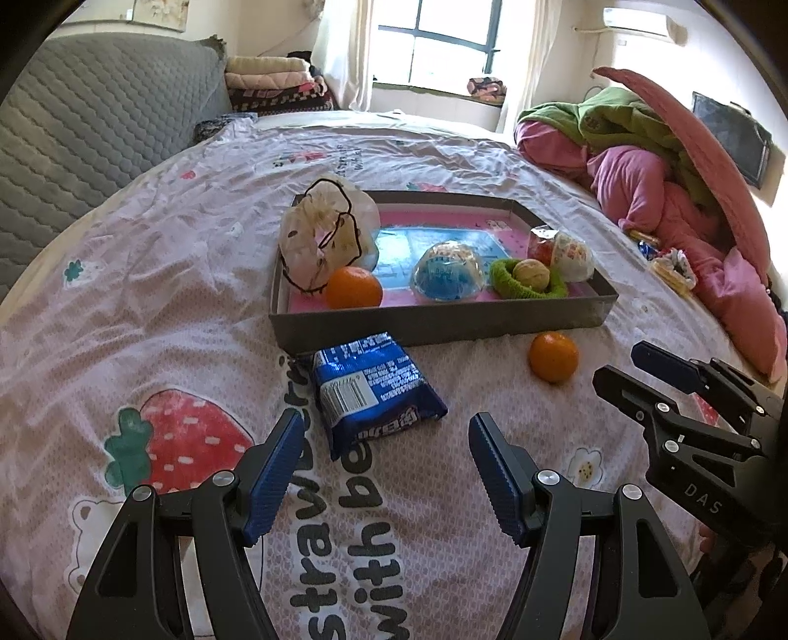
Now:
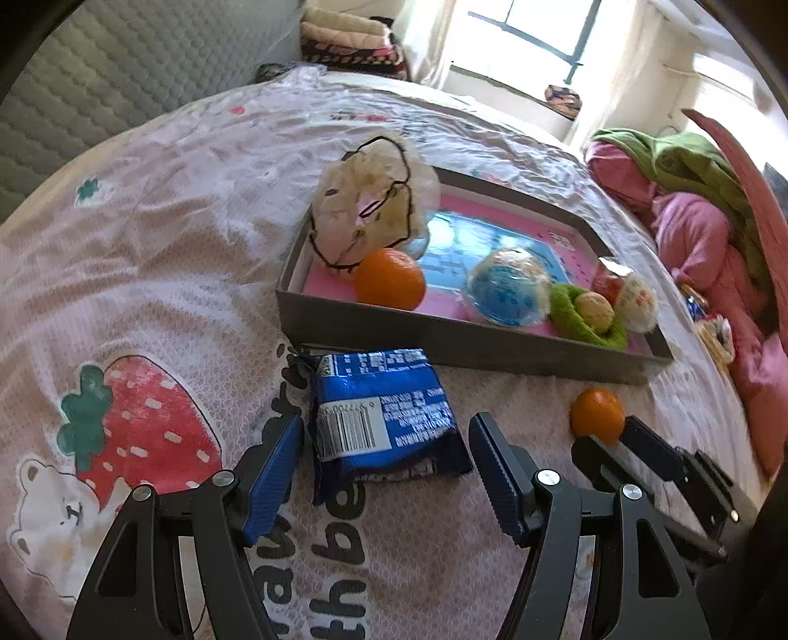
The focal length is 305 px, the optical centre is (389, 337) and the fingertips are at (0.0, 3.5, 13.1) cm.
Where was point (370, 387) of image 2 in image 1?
[353, 365]
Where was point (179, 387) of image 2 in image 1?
[209, 403]
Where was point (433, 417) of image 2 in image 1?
[405, 376]
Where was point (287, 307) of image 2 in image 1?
[279, 327]
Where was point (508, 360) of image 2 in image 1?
[463, 328]
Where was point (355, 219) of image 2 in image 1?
[316, 251]
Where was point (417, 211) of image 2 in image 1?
[363, 233]
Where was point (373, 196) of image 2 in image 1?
[325, 229]
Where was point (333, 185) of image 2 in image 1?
[292, 227]
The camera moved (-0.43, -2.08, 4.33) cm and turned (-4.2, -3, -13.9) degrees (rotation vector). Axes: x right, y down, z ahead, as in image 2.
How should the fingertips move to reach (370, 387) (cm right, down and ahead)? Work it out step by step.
Match in image 1: (353, 365)
Lens distortion: small
With the camera's turn undone = (353, 365) rotated by (4.2, 3, 13.9) degrees = (366, 335)
Parallax in y = 335 − 387 = -52 px
Pixels from centre = 335 − 337 = -2 px
Depth = (focal length × move down − pixels from centre × move ahead) / parallax = (305 × (-2.08) − (-2) × 4.33) / (-52) = (-634.4 − (-8.66)) / (-52) = -625.74 / (-52) = 12.0 cm
Right of the camera = (x − centre x) × depth / focal length = (370 − 389) × 12.0 / 305 = -0.7 cm
Down from the camera = (y − centre y) × depth / focal length = (387 − 337) × 12.0 / 305 = 2.0 cm
From the fingertips = (right, down, depth) − fingertips = (-0.7, 2.0, 12.0) − (0.0, 3.5, 13.1) = (-0.7, -1.5, -1.1) cm
If I closed now, would that point be between the fingertips? maybe
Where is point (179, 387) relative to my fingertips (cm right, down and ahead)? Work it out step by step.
Match in image 1: (209, 403)
Lens distortion: too large to triangulate
Depth by eye ≈ 11.4 cm
Right of the camera ≈ -9.6 cm
Down from the camera ≈ 2.3 cm
From the fingertips = (right, down, depth) − fingertips = (-9.6, 2.3, 11.4) − (0.0, 3.5, 13.1) = (-9.6, -1.2, -1.7) cm
If I closed now, would that point be between the fingertips? no
